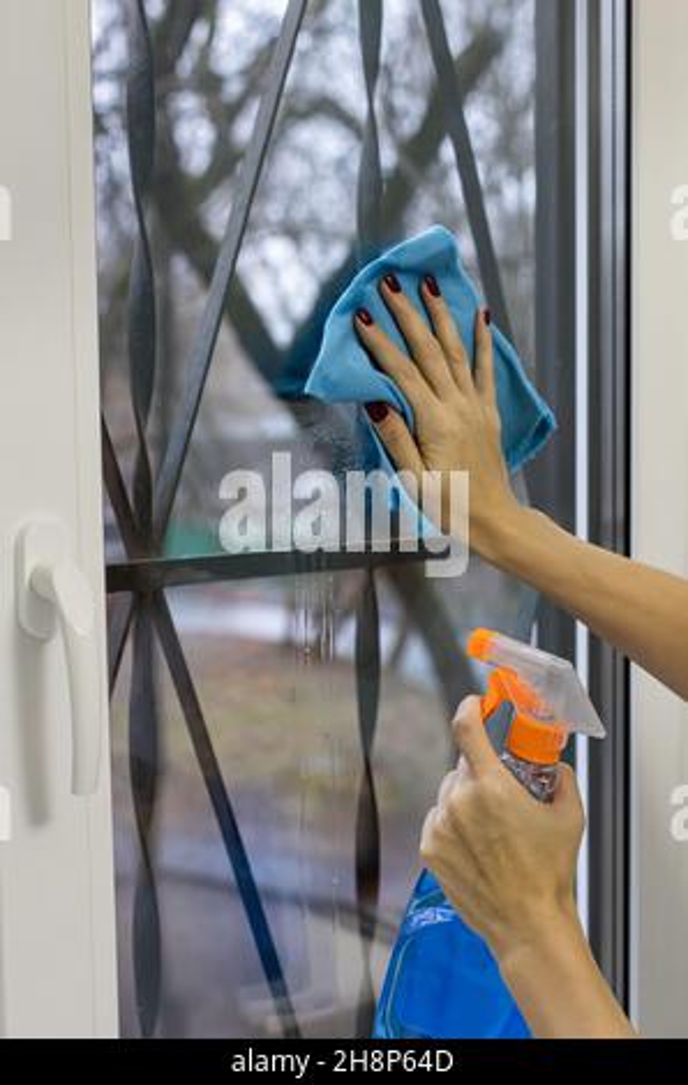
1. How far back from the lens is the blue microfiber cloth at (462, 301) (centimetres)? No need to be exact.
111 centimetres.
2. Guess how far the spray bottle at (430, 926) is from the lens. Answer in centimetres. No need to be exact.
110 centimetres.
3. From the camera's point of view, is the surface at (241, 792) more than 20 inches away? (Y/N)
Y.
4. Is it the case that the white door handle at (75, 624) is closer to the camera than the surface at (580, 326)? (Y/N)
Y.
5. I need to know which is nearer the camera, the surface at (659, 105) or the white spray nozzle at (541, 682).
The white spray nozzle at (541, 682).
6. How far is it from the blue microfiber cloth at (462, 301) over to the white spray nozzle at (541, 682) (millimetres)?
245 millimetres.
